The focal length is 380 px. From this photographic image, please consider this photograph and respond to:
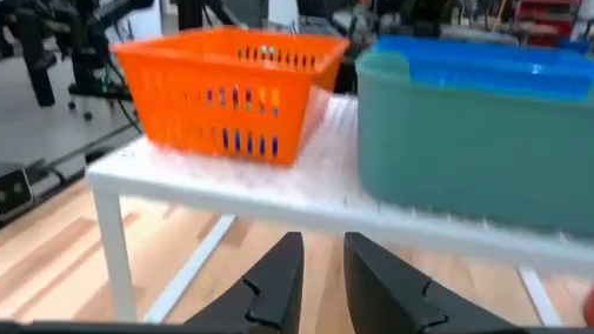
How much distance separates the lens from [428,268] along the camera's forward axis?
359mm

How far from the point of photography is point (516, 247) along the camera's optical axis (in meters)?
0.164

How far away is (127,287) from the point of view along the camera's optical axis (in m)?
0.228

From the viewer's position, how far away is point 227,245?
369mm

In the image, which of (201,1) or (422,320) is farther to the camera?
(201,1)

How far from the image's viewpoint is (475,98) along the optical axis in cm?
15.0

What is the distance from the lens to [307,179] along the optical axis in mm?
203

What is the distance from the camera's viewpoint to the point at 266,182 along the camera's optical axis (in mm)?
196

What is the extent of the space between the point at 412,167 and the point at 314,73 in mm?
64

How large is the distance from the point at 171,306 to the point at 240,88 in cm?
18.8

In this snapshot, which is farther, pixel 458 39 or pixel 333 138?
pixel 458 39

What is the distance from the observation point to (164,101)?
211mm

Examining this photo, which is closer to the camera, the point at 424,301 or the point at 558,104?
the point at 424,301

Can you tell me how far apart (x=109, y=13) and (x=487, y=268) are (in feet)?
2.591

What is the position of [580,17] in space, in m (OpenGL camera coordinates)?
(3.468, 1.833, -4.824)

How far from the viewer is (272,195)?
18.5cm

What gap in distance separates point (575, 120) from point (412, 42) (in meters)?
0.215

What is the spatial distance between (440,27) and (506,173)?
40.6 centimetres

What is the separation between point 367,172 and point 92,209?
1.126 feet

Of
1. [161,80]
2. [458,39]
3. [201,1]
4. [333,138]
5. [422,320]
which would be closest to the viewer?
[422,320]

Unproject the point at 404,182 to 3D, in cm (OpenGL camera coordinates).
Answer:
(4.9, -0.7, -17.7)

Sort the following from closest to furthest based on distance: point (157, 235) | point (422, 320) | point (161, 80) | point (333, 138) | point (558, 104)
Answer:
1. point (422, 320)
2. point (558, 104)
3. point (161, 80)
4. point (333, 138)
5. point (157, 235)

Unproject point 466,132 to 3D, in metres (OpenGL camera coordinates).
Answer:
(0.068, 0.014, -0.157)
